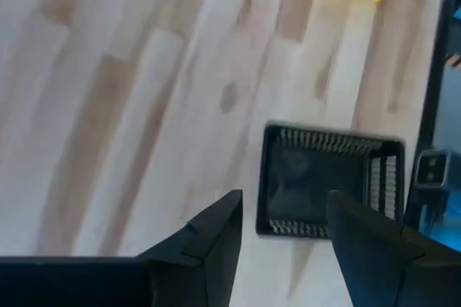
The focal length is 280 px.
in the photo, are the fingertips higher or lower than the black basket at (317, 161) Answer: lower
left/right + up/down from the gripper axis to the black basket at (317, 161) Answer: right by 5.3 centimetres, then down by 6.7 centimetres
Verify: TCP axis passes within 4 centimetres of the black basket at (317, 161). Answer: nope
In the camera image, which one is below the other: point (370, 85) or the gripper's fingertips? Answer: the gripper's fingertips
